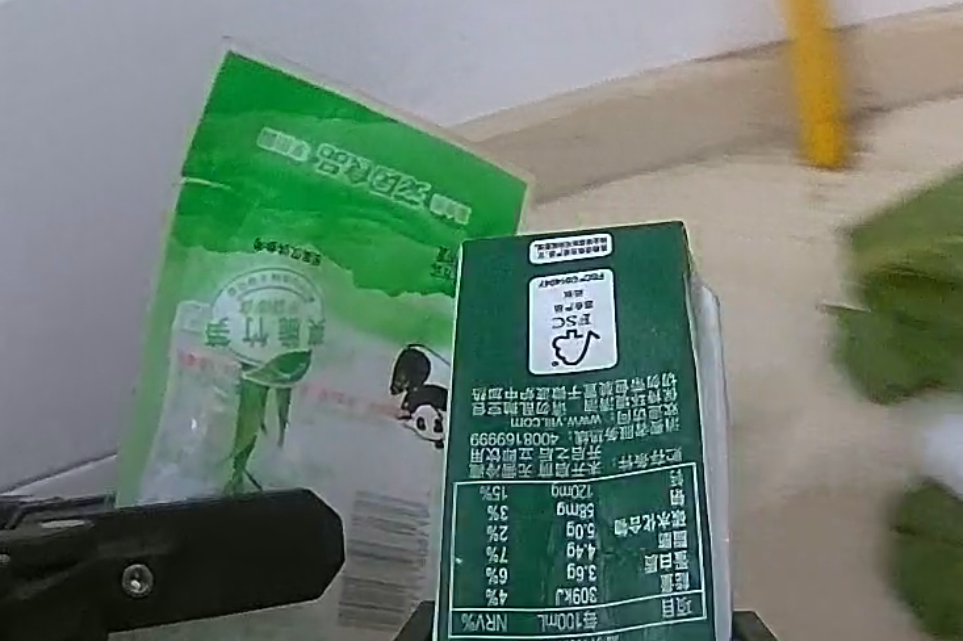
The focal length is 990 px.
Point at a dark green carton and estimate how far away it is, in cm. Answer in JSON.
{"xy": [580, 557], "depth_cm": 12.9}
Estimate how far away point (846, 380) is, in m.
0.34
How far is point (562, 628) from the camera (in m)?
0.12
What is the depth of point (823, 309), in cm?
36.7
